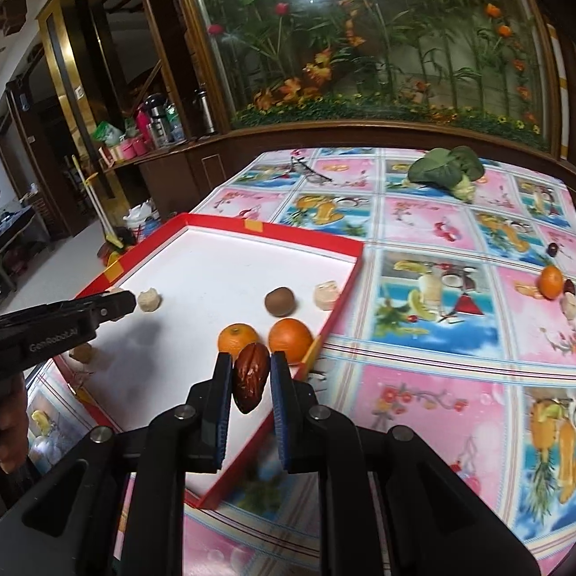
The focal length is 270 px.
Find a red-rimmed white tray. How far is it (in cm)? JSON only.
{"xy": [213, 269], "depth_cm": 29.4}
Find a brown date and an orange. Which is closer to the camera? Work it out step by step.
Brown date: pixel (251, 371), depth ≈ 10.8 cm
Orange: pixel (235, 336), depth ≈ 18.5 cm
Compare the depths: 10.8 < 18.5
Answer: brown date
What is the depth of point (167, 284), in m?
0.289
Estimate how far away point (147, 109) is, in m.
1.393
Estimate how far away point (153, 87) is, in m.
1.423
